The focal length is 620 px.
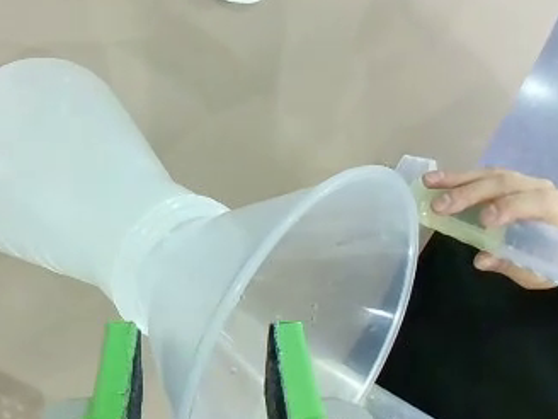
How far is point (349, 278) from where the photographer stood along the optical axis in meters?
0.185

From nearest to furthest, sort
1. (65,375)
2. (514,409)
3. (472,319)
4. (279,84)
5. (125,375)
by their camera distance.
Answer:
(125,375) → (65,375) → (279,84) → (514,409) → (472,319)

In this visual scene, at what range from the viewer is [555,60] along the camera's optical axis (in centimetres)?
248.5

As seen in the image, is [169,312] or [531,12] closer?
[169,312]

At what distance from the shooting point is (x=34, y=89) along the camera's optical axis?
0.269 meters

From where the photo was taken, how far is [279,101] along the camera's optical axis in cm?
40.3

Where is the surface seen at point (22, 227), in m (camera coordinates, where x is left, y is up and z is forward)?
(0.100, -0.007, 0.227)

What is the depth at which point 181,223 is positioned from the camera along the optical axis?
0.578 feet

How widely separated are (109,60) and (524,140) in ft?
7.930

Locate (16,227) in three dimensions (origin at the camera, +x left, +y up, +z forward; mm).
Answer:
(105, -7, 231)

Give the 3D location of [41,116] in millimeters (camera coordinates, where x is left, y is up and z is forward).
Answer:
(101, 40, 248)

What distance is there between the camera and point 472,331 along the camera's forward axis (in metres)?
0.524

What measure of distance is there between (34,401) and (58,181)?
20.5 cm

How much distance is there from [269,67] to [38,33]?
0.506 ft

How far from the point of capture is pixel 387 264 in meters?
0.179

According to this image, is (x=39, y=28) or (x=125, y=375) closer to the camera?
(x=125, y=375)

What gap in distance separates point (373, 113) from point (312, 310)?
29.9 cm

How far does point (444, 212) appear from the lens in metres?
0.412

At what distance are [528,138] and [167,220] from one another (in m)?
2.555

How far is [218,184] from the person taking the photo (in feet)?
1.285

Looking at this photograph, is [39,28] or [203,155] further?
[203,155]

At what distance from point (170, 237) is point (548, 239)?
0.303m

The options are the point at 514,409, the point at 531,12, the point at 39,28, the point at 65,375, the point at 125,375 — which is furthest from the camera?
the point at 531,12
